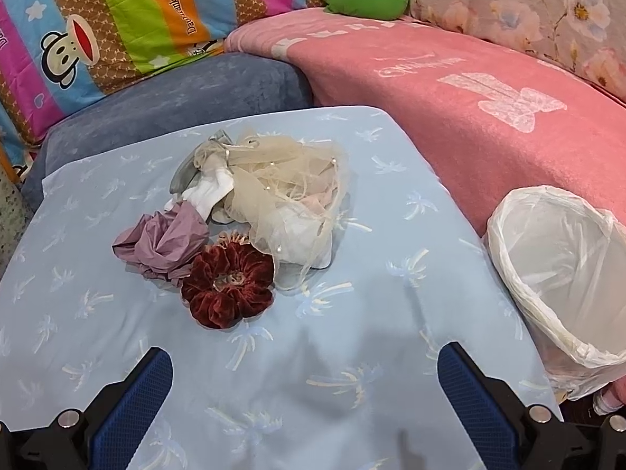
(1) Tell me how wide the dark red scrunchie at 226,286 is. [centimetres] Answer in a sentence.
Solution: The real-world width of the dark red scrunchie at 226,286 is close to 8.7 centimetres.
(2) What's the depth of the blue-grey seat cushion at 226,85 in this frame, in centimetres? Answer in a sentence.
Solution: From where the picture was taken, the blue-grey seat cushion at 226,85 is about 72.7 centimetres away.
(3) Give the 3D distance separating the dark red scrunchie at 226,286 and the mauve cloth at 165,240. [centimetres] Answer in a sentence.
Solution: In the real scene, the dark red scrunchie at 226,286 and the mauve cloth at 165,240 are separated by 7.1 centimetres, point to point.
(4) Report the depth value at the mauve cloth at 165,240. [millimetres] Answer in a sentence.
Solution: In this image, the depth of the mauve cloth at 165,240 is roughly 280 millimetres.
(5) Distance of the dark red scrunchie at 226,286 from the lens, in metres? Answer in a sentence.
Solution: Looking through the camera, the dark red scrunchie at 226,286 is about 0.287 metres away.
